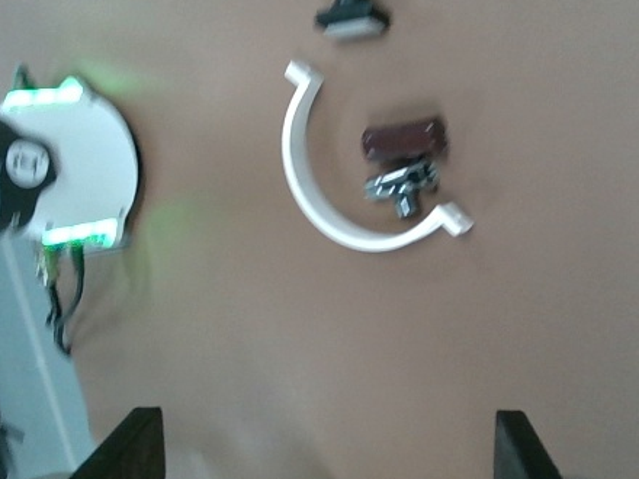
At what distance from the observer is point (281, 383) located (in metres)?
0.587

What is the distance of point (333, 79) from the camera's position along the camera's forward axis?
46.9cm

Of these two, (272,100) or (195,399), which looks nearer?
(272,100)

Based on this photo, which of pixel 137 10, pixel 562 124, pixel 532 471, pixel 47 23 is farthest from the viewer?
pixel 47 23

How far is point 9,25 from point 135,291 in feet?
1.192

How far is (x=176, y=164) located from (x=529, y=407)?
41.4cm

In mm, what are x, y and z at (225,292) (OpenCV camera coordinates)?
(-97, 55, 603)

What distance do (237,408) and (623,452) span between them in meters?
0.394

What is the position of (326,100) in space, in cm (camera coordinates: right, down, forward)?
(0.6, -11.8, 47.8)

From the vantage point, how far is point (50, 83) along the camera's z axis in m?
0.693

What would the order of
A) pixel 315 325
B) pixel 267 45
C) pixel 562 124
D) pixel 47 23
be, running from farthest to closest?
1. pixel 47 23
2. pixel 315 325
3. pixel 267 45
4. pixel 562 124

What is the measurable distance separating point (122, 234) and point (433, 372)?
40.2 centimetres

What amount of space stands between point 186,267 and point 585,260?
41.3cm

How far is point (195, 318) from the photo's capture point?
0.641m

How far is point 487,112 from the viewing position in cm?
40.1

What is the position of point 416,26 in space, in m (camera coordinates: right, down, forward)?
(0.073, -0.161, 0.417)

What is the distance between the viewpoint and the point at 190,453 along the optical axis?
704mm

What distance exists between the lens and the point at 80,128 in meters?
0.602

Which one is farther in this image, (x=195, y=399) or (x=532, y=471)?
(x=195, y=399)

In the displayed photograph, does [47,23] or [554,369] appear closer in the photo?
[554,369]

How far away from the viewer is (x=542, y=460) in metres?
0.120

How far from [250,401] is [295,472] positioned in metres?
0.089

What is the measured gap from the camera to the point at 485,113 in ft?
1.319
